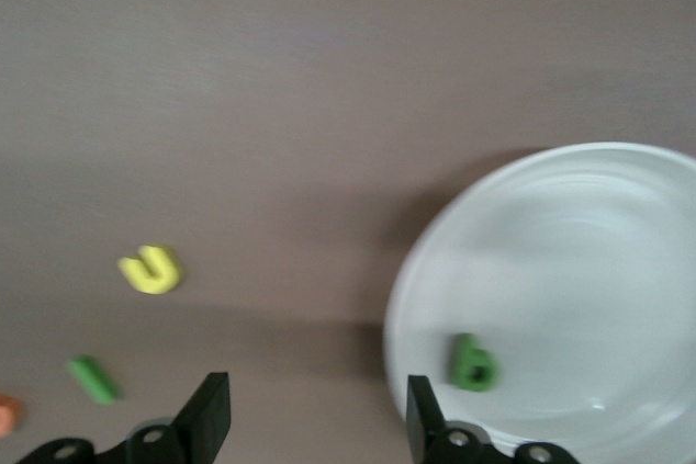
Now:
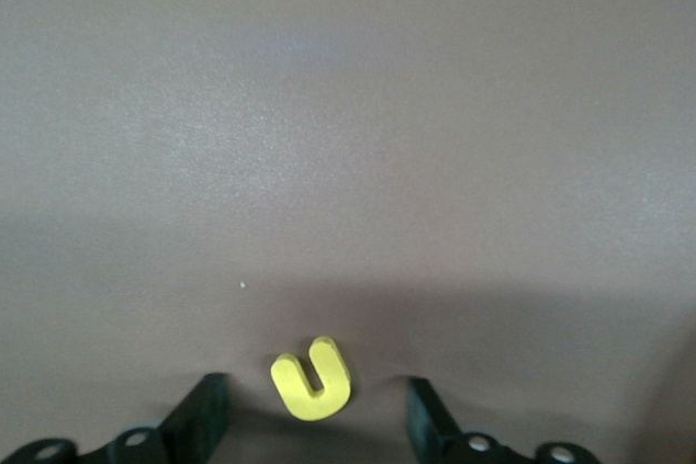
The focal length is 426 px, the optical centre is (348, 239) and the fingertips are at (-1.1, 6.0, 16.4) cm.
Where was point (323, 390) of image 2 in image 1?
[162, 276]
